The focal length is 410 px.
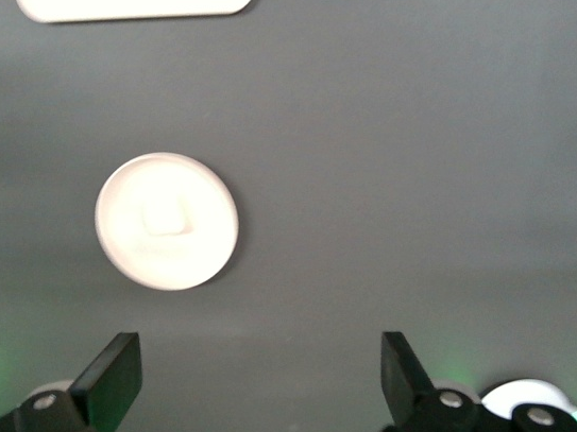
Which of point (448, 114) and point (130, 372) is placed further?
point (448, 114)

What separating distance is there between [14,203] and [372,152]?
521mm

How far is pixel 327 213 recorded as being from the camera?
1.904ft

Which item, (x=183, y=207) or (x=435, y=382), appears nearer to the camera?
(x=183, y=207)

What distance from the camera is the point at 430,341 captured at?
0.632 meters

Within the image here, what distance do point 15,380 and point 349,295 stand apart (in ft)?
1.867

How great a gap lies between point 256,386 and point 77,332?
0.298 metres

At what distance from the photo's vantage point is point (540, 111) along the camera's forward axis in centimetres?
53.2

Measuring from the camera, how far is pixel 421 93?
1.739 feet

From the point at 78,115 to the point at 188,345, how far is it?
0.379 m

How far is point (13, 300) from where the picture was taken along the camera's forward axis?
0.636 metres

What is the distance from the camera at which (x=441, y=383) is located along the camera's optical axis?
64.3cm

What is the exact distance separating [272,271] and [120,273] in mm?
230

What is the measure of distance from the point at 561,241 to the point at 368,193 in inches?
11.10

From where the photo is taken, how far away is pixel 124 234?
590 mm

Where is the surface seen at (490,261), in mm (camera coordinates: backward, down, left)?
(-593, 65, -289)

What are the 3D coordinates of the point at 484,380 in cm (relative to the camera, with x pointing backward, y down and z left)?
(-64.8, 25.6, -30.3)

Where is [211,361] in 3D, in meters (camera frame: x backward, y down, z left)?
(-0.655, 0.230, 0.121)

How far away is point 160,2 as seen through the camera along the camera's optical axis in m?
0.505

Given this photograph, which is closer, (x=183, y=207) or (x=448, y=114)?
(x=448, y=114)

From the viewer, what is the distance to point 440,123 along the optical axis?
54.0 cm

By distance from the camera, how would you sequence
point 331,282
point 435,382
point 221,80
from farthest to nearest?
point 435,382, point 331,282, point 221,80

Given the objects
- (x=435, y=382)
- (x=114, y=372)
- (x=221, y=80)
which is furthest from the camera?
(x=435, y=382)
